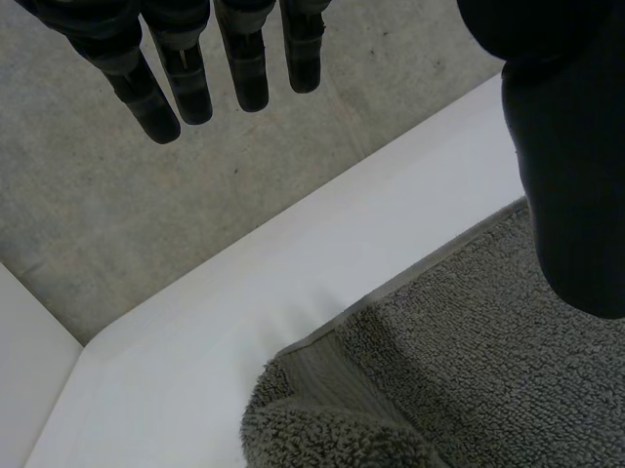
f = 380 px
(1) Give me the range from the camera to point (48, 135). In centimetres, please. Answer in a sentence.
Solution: From where the picture was taken, point (48, 135) is about 53.8 centimetres away.
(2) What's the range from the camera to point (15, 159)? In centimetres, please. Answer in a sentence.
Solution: Point (15, 159) has a depth from the camera of 53.3 centimetres.
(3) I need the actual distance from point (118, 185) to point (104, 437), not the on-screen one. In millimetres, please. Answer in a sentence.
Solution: Taking depth into account, point (118, 185) and point (104, 437) are 368 millimetres apart.
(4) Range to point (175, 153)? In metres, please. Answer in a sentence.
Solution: Point (175, 153) is at a depth of 0.595 metres.
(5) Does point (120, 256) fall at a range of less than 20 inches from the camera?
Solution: no
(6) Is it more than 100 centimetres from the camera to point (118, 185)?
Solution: no
